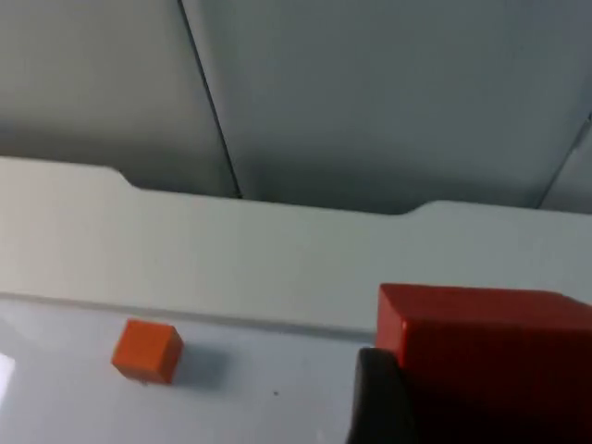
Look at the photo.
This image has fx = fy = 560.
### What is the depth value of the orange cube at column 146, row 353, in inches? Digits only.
21.6

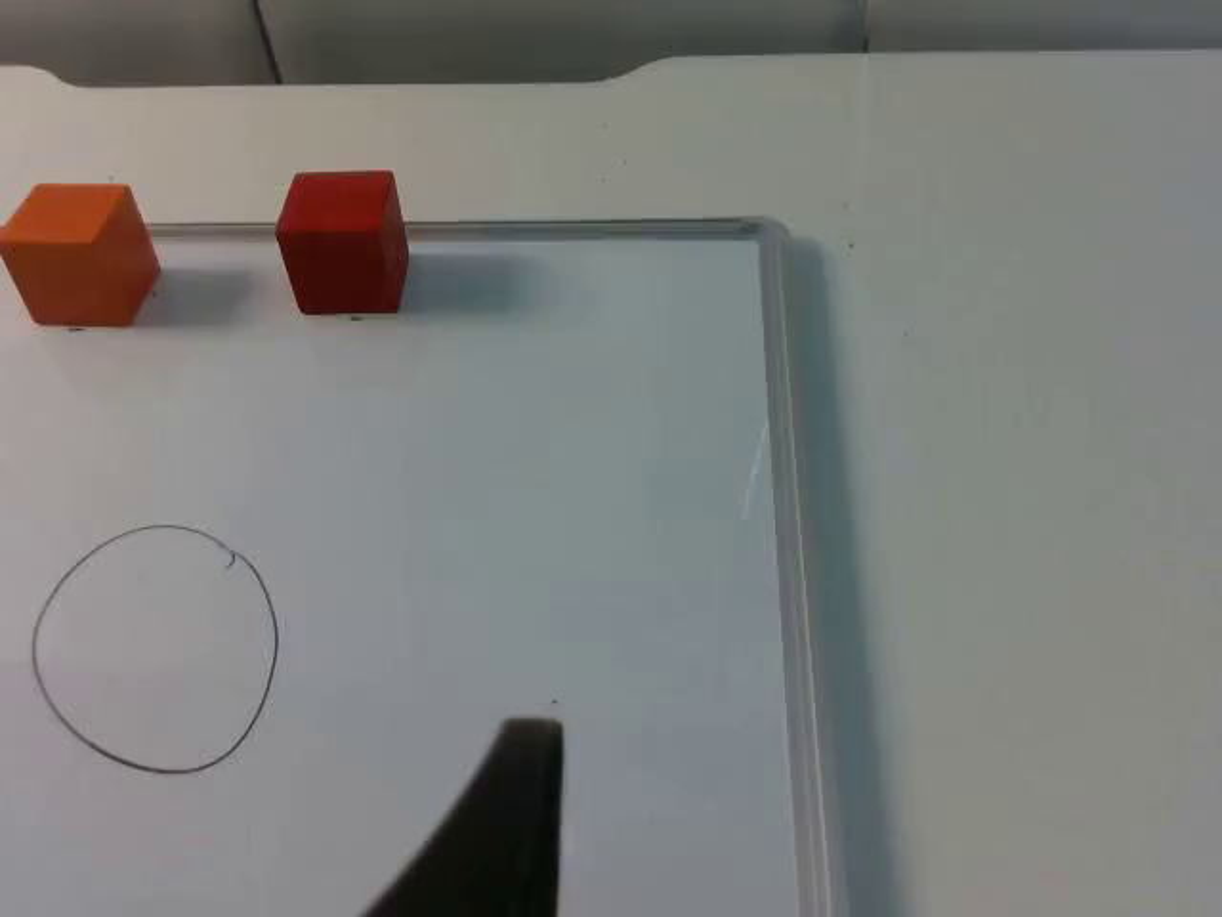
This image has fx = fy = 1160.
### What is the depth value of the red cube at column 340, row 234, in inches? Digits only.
21.1

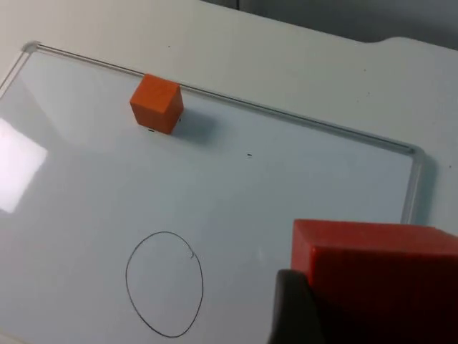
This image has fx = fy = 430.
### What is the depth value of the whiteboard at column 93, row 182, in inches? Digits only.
22.1

